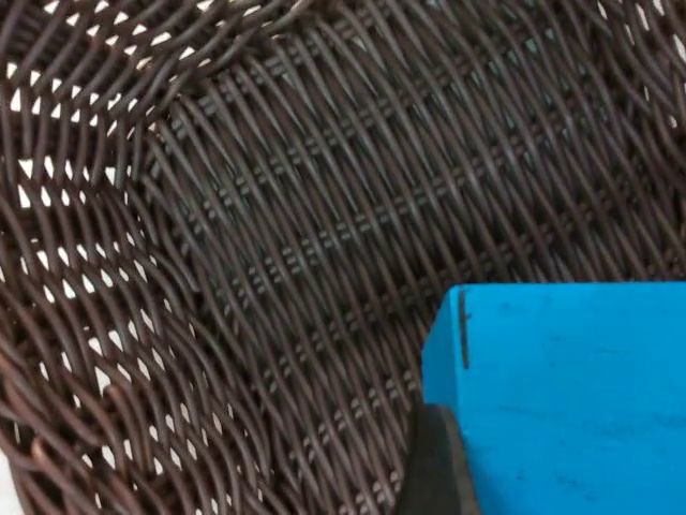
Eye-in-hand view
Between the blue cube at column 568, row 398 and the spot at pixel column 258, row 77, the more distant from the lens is the spot at pixel column 258, row 77.
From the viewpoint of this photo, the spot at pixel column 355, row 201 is 18.1 cm away.
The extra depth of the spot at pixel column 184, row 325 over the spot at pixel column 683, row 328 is 6.9 cm.
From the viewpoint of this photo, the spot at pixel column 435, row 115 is 17.7 cm away.
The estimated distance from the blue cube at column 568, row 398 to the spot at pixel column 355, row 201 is 9.1 cm.
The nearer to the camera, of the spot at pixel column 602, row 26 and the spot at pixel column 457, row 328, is the spot at pixel column 457, row 328.
